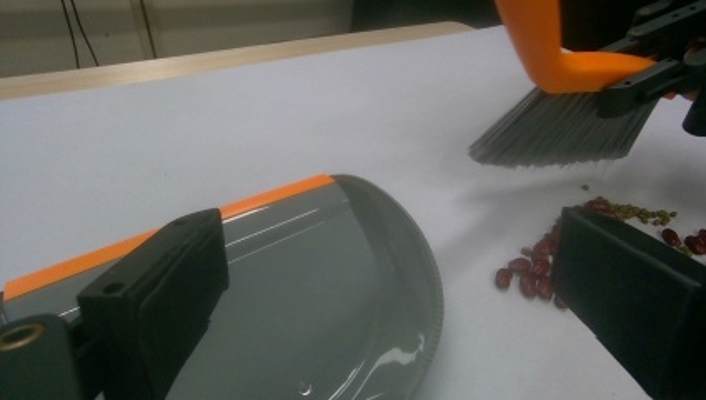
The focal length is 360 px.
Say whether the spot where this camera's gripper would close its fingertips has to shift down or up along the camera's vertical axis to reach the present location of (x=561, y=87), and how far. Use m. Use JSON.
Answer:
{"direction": "up", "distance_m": 0.070}

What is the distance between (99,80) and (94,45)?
1.027m

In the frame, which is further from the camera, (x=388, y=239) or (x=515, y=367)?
(x=388, y=239)

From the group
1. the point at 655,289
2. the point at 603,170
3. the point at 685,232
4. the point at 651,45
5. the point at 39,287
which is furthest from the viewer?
the point at 603,170

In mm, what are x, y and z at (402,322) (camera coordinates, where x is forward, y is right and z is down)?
(178, 24, 60)

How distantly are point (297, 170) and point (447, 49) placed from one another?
1.175ft

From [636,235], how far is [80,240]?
0.235 meters

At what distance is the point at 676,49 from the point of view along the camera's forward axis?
0.756ft

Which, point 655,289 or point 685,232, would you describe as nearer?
point 655,289

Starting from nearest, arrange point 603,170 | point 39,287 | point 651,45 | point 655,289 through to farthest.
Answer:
point 655,289
point 39,287
point 651,45
point 603,170

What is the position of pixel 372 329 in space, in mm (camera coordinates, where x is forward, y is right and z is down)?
(173, 9, 62)

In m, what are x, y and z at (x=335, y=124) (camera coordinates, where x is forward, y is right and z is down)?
(0.316, -0.016, -0.066)

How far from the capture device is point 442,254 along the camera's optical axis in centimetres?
21.6

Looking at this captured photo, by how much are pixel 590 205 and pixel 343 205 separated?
188 millimetres

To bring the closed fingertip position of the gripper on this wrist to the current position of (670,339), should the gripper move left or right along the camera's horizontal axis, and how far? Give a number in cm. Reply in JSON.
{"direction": "right", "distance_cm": 4.2}

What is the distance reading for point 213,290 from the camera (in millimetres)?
83

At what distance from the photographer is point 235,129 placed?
0.291 metres

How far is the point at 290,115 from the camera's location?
31.6 cm

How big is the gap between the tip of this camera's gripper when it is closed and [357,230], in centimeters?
10.3

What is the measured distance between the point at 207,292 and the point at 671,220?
0.331 m

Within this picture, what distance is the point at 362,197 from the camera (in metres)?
0.224

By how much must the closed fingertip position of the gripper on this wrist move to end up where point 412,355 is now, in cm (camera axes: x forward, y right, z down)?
(5.3, 1.7, 6.4)

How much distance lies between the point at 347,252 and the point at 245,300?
6.0cm

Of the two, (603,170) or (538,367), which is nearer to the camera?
(538,367)

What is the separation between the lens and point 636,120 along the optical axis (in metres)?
0.248

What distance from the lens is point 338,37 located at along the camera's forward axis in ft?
1.786

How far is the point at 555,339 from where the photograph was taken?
0.595ft
